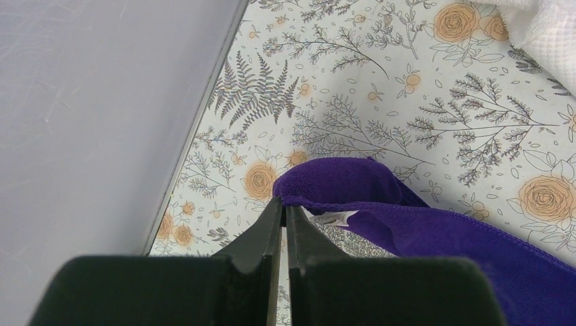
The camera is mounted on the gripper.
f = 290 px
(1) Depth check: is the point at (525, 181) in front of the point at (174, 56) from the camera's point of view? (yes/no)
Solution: yes
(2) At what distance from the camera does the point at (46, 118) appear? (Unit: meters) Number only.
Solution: 0.288
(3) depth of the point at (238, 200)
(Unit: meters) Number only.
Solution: 0.367
